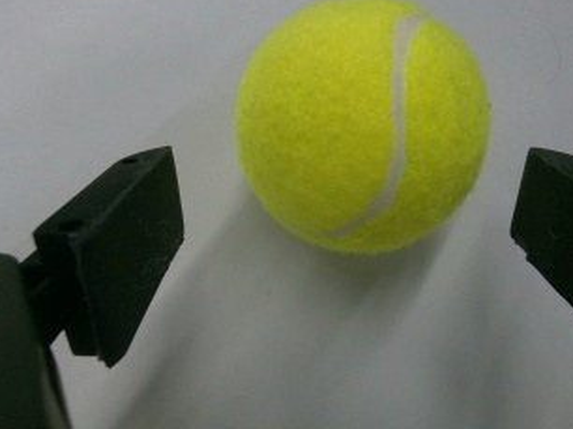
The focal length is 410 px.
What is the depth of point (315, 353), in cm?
11.7
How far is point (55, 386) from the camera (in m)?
0.047
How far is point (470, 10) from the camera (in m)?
0.187
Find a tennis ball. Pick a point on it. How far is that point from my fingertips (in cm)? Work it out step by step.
Where the fingertips would meet: at (339, 186), depth ~ 10.8 cm
Tennis ball: at (364, 105), depth ~ 8.3 cm
Ahead = object depth - fingertip depth = 8.3 - 10.8 = -2.5 cm
Right of the fingertips ~ 0.4 cm
Down from the fingertips ~ -1.5 cm
Straight-line distance = sqrt(ahead**2 + right**2 + down**2) = sqrt((-2.5)**2 + 0.4**2 + (-1.5)**2) = 2.9 cm
